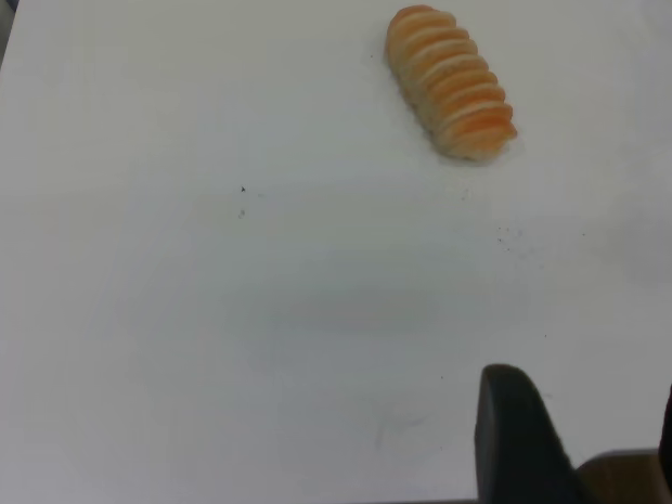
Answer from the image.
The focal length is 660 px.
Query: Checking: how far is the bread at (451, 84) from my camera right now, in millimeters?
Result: ~491 mm
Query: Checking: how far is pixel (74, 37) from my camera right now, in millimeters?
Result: ~590 mm
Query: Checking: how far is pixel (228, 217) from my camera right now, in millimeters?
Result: ~500 mm
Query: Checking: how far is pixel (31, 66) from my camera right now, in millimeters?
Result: ~576 mm
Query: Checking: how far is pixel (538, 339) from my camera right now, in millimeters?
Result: ~445 mm
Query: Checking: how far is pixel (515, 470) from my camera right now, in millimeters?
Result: ~88 mm
